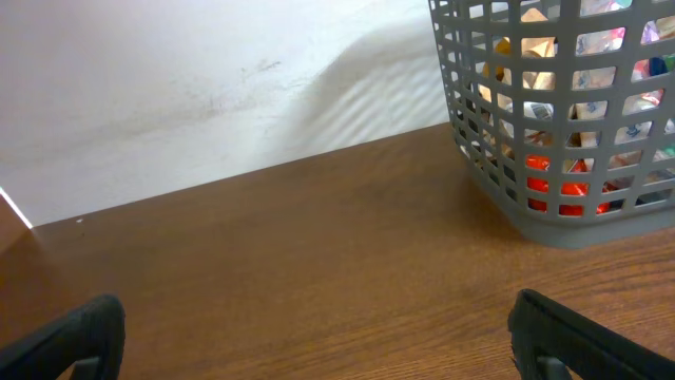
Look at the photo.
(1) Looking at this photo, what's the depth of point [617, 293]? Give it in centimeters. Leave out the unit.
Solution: 26.8
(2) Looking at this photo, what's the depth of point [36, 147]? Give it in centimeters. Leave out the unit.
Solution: 57.2
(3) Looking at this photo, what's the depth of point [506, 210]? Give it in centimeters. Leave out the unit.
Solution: 36.3
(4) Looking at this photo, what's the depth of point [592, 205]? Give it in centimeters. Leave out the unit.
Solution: 28.0
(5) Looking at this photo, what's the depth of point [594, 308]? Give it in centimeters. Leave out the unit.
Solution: 26.2
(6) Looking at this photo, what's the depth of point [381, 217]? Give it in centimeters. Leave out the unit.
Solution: 42.2
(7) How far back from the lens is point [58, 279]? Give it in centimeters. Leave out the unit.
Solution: 46.3
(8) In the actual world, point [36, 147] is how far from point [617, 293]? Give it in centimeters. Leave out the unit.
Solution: 80.6
